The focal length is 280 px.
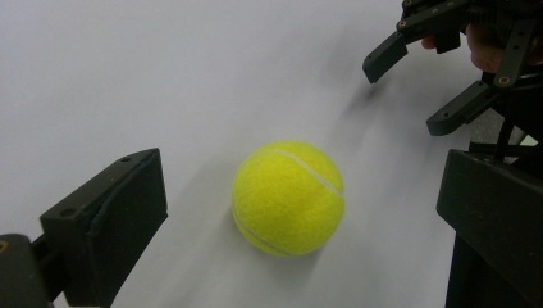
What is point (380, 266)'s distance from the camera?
0.198m

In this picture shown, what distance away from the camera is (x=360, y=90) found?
0.898 feet

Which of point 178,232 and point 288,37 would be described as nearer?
point 178,232

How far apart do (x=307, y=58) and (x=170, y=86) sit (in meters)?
0.135

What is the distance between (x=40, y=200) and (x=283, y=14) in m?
0.264

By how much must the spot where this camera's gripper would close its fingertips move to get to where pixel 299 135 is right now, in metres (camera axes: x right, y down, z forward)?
(0.013, -0.018, 0.119)

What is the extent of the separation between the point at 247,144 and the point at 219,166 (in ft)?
0.095

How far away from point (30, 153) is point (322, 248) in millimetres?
197

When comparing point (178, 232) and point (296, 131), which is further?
point (296, 131)

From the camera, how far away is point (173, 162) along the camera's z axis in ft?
0.629

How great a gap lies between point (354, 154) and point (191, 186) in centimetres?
13.6

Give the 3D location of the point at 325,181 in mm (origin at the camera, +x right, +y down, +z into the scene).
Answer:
(28, 14, 143)

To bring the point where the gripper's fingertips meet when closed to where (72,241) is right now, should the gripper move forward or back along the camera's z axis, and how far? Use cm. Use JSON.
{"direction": "back", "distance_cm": 5.3}

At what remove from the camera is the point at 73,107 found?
0.191 meters

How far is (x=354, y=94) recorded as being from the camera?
269mm

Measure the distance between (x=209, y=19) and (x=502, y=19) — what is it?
0.230m

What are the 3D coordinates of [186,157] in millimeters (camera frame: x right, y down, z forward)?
(-60, 2, 196)

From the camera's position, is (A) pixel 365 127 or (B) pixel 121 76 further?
(A) pixel 365 127

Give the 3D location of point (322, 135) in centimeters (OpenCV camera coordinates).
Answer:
(4.3, -1.6, 23.7)

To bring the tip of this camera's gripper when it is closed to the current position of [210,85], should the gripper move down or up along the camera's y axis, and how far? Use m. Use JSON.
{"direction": "up", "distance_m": 0.059}

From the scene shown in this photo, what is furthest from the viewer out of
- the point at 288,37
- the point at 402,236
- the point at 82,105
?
the point at 288,37

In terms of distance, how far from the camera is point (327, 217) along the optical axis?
141 millimetres

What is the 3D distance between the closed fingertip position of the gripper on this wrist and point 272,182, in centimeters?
3.0

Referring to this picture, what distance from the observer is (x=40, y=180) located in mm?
166

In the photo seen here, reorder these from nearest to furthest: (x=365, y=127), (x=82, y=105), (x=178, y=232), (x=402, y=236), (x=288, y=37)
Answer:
1. (x=178, y=232)
2. (x=82, y=105)
3. (x=402, y=236)
4. (x=365, y=127)
5. (x=288, y=37)

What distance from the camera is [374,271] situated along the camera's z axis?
19.6cm

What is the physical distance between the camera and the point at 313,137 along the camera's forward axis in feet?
0.765
